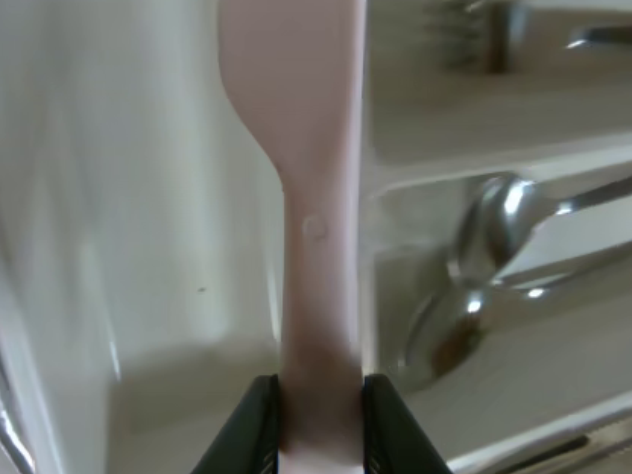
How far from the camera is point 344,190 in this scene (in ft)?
0.294

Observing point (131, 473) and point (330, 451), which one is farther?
point (131, 473)

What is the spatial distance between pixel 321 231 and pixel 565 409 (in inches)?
5.85

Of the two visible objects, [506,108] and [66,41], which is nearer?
[66,41]

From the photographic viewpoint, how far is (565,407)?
0.608 ft

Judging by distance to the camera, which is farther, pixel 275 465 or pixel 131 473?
pixel 131 473

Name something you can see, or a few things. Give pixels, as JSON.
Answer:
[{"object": "pale pink flat plastic utensil", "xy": [292, 181]}]

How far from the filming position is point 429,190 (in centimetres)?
18.0

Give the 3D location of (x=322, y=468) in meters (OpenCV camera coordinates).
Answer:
(0.001, 0.045, 0.096)

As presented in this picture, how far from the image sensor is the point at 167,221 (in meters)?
0.159

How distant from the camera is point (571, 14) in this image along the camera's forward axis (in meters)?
0.185

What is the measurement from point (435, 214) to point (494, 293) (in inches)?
1.96

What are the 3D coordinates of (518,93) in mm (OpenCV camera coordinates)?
(73, -52, 175)

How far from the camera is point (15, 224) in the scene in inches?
5.62

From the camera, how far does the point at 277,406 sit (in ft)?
0.290

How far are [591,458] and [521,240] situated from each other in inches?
5.91

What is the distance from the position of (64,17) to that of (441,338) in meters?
0.166

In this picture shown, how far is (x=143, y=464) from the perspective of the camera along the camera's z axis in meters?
0.159
